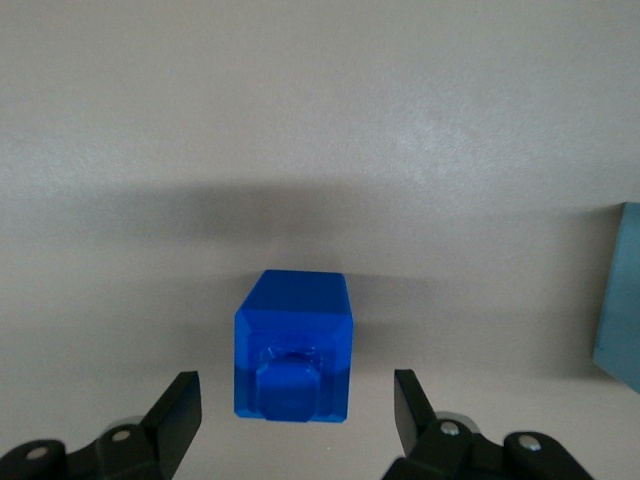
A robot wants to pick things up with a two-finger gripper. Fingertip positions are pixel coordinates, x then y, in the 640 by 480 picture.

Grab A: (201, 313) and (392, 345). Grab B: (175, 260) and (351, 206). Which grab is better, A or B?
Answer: A

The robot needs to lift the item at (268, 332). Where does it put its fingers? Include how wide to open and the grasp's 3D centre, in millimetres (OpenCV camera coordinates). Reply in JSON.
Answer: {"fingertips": [[219, 341], [374, 348]], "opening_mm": 68, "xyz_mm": [-12, 46, 168]}

